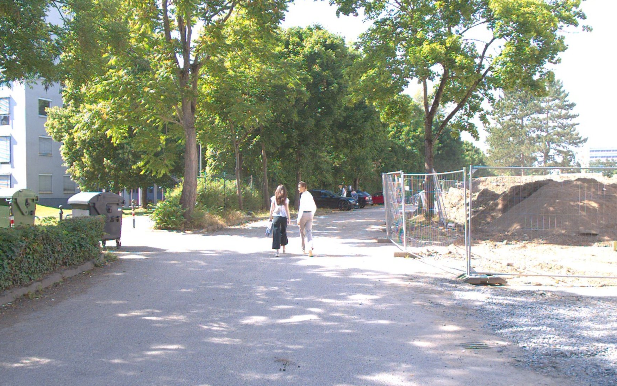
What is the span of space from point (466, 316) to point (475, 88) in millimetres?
14741

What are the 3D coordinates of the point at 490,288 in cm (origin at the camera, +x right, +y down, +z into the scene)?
(311, 155, 978)

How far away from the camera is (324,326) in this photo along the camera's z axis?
6762mm

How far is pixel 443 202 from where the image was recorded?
23.0 metres

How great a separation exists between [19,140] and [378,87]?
36669 millimetres

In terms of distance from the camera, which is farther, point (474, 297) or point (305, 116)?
point (305, 116)

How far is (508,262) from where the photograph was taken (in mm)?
12092

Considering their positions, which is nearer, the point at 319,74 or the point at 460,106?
the point at 460,106

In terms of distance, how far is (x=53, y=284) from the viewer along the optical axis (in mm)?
8908

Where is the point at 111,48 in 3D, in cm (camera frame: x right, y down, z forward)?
(-359, -251, 1036)

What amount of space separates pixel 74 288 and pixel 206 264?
3.47 metres

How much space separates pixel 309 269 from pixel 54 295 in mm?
4968

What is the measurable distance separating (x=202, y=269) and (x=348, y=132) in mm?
23883

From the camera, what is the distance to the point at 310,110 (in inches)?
1322

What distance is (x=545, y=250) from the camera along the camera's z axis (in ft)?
48.0

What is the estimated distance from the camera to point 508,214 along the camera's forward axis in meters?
21.1

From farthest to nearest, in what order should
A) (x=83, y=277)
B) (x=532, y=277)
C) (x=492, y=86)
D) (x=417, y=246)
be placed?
(x=492, y=86), (x=417, y=246), (x=532, y=277), (x=83, y=277)

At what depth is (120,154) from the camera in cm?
3460

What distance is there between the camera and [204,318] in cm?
704

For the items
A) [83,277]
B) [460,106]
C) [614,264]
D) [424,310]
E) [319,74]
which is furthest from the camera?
[319,74]

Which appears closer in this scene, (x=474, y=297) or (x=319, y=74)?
(x=474, y=297)

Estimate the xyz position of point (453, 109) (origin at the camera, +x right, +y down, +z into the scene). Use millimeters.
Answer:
(5364, -2948, 21152)

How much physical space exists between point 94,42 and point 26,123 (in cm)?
4207
